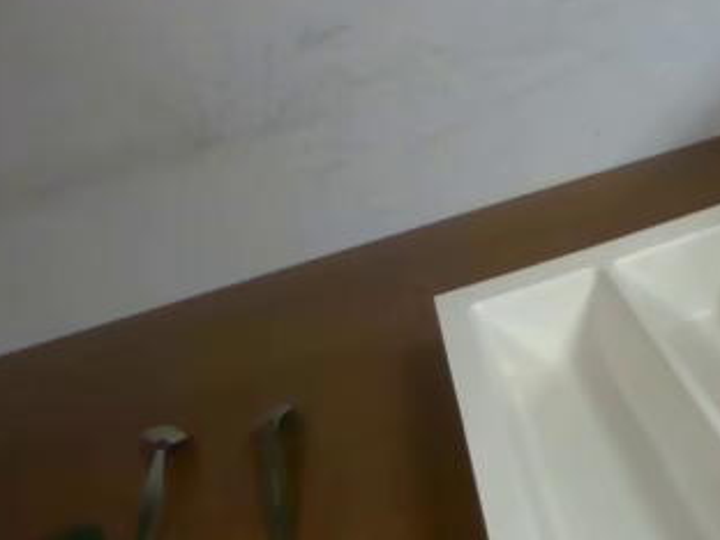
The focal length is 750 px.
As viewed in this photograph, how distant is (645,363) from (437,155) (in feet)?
1.01

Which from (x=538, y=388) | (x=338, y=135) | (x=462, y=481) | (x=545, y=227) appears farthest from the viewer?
(x=338, y=135)

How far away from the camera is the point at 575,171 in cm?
60.3

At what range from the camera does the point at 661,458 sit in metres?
0.31

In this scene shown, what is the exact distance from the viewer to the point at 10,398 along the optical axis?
0.61 metres

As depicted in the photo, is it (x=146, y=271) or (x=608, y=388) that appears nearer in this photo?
(x=608, y=388)

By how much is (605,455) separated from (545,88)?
1.107ft

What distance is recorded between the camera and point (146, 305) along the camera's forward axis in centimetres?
66.9

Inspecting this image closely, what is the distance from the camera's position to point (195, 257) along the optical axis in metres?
0.65

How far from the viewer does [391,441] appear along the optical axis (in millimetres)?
395

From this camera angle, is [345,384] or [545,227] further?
[545,227]

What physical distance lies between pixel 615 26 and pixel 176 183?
1.188 ft

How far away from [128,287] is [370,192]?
0.721 ft

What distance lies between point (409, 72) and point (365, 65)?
0.03m

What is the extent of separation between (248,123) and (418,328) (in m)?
0.22

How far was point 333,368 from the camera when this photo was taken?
480 millimetres

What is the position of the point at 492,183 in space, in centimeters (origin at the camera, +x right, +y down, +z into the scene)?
(11.0, -7.1, 61.1)

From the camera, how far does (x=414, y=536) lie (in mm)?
330

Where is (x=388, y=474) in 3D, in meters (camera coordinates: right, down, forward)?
(0.015, 0.102, 0.373)

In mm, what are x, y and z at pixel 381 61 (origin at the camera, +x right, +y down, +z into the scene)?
(18, -157, 573)

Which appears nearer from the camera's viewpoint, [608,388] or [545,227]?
[608,388]

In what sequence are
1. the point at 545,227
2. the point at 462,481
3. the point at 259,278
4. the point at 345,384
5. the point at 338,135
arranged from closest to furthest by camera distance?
1. the point at 462,481
2. the point at 345,384
3. the point at 545,227
4. the point at 338,135
5. the point at 259,278

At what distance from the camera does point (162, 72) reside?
0.58 meters
